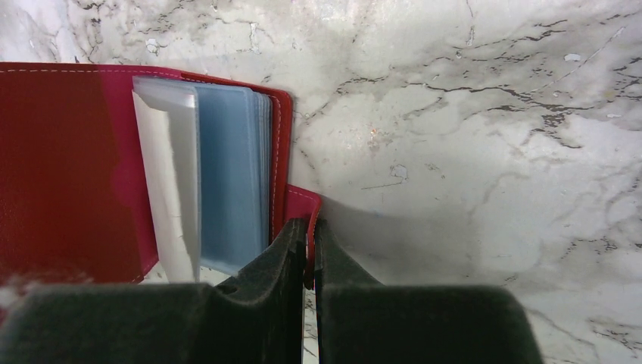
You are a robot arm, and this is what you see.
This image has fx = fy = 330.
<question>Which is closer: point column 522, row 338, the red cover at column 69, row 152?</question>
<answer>Point column 522, row 338</answer>
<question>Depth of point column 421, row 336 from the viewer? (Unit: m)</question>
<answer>Approximately 0.030 m</answer>
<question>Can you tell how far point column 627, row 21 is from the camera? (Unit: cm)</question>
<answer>Approximately 8.7 cm</answer>
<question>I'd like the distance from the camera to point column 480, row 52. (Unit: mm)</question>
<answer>Approximately 102 mm</answer>
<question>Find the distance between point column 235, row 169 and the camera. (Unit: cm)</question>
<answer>Approximately 14.2 cm</answer>
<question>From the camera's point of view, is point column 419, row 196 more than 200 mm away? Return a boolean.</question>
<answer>False</answer>
